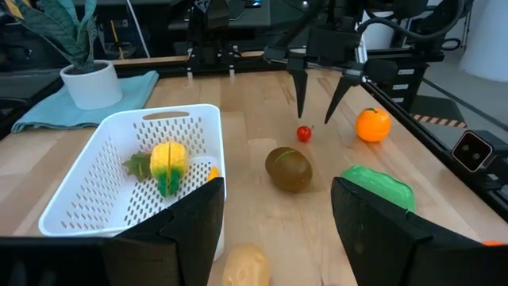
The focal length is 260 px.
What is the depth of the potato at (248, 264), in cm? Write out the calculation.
Real span ≈ 3.8 cm
Opposite edges: (226, 264), (269, 264)
Span in the image = 269 - 226 = 43 px
Depth = focal length * real span / span in the image = 260 * 3.8 / 43 = 23.0 cm
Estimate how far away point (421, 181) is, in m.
0.341
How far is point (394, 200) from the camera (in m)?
0.298
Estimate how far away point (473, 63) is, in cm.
294.7
